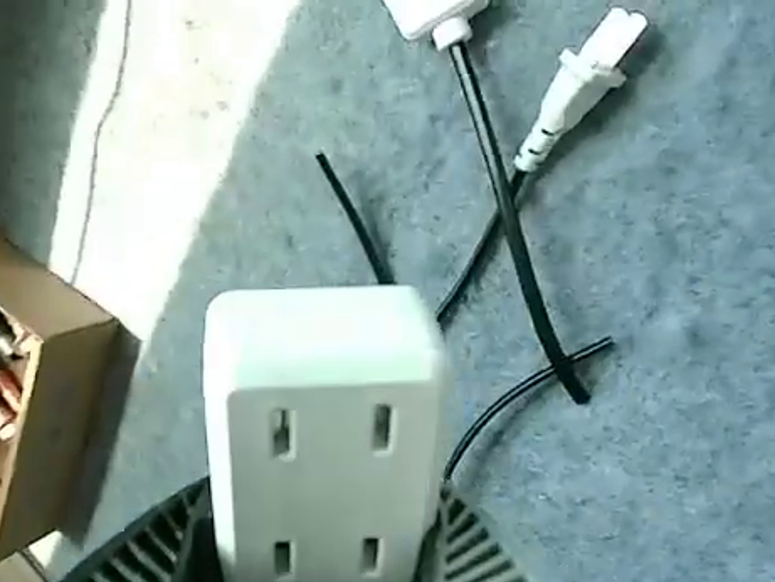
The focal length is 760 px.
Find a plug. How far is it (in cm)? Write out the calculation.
Position in the image: (325, 379)
Edge pixels: (209, 462), (443, 455)
Size in pixels = √((443 − 209)² + (462 − 455)²) = 234 px
True size ≈ 3.3 cm
Distance from the camera = focal length × true size ÷ size in pixels = 760 × 3.3 ÷ 234 = 10.7 cm
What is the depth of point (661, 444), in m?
0.263
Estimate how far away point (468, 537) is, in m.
0.109
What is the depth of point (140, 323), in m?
0.386
